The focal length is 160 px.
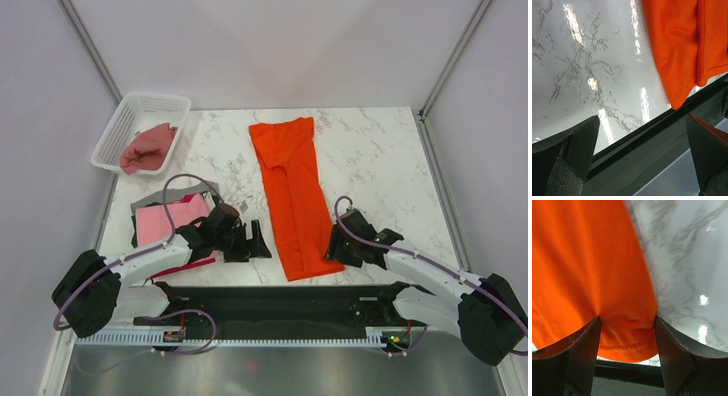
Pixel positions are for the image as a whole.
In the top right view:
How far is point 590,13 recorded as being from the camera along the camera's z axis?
131 millimetres

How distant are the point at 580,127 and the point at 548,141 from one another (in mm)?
24

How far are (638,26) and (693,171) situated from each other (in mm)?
452

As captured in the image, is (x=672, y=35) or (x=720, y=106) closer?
(x=672, y=35)

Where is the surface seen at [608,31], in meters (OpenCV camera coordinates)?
(-0.019, -0.059, 0.145)

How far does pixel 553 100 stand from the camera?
145mm

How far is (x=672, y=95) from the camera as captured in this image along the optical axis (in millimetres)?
225

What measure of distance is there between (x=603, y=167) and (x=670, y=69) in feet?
0.523

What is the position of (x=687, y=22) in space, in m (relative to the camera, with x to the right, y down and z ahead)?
(0.067, -0.088, 0.180)

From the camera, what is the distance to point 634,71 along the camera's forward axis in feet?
0.592

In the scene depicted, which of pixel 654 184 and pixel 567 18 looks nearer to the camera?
pixel 567 18

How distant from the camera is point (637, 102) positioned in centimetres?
20.5

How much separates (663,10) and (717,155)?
14.1 cm

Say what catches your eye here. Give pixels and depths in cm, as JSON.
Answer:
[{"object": "orange shirt", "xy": [690, 45], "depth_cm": 19.6}]

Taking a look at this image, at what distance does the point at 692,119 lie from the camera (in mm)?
127

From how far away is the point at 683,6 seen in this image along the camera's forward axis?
166 millimetres

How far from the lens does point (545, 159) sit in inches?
2.82

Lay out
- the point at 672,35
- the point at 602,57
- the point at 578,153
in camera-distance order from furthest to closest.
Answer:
1. the point at 672,35
2. the point at 602,57
3. the point at 578,153
